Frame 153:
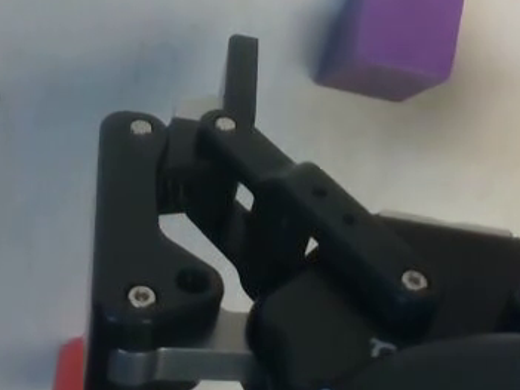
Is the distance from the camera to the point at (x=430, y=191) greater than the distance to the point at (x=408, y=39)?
Yep
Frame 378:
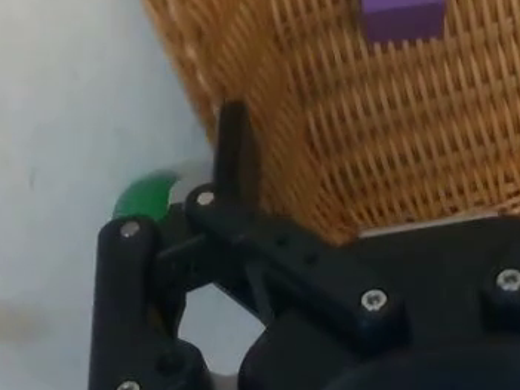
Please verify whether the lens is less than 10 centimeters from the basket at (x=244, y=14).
Nope
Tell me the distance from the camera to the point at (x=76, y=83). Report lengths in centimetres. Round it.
40
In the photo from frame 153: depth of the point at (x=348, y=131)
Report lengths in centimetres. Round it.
30
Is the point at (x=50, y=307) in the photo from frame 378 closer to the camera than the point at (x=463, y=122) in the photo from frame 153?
Nope
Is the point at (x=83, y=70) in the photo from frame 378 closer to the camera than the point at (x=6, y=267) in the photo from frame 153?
Nope
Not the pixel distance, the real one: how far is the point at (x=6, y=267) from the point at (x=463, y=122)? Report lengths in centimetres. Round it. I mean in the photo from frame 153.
17
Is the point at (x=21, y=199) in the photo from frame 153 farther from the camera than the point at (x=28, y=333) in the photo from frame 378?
Nope
